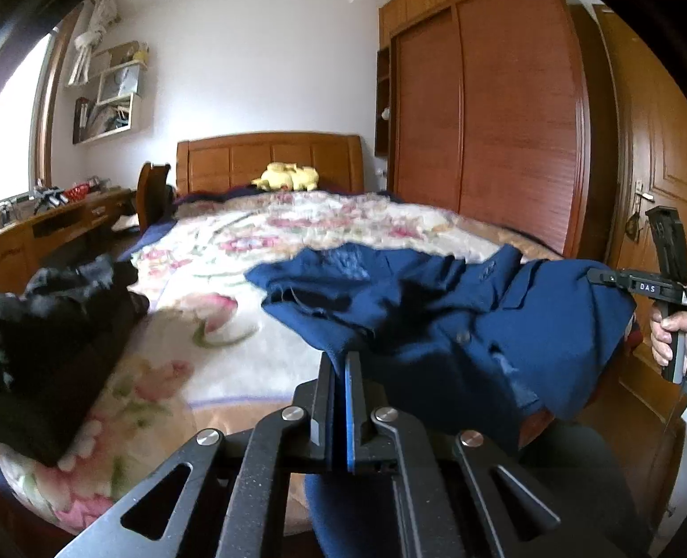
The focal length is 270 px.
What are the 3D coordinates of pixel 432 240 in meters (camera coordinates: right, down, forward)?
(0.306, -0.133, 0.903)

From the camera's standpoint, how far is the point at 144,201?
3.362 feet

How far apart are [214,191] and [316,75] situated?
1.23 meters

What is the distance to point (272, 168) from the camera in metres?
1.73

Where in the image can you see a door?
(660, 163)

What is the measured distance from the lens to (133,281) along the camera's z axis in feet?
1.16

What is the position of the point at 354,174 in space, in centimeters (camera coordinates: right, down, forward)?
(9.0, -83.9, 209.6)

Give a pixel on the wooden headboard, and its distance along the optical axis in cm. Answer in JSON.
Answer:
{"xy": [268, 159], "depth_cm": 183.9}

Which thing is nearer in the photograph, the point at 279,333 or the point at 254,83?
the point at 279,333

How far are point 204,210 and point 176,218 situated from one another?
0.18 m

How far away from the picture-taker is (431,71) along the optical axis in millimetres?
1266

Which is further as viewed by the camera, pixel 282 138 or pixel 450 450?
pixel 282 138

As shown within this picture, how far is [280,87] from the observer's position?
1714mm

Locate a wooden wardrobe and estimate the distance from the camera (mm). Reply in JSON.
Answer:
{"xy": [490, 128], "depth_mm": 1014}

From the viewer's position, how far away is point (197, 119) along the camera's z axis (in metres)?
1.59

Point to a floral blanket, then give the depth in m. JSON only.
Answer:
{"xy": [241, 243], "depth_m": 0.812}

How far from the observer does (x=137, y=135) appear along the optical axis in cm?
143.1

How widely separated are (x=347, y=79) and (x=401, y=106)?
0.62 metres

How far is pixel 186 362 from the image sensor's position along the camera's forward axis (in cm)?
29.6

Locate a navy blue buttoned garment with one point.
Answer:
[459, 315]

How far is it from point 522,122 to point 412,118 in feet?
2.87

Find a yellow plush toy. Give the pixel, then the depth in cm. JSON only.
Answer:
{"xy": [288, 177], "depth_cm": 173.3}

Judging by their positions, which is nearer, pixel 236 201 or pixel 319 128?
pixel 236 201
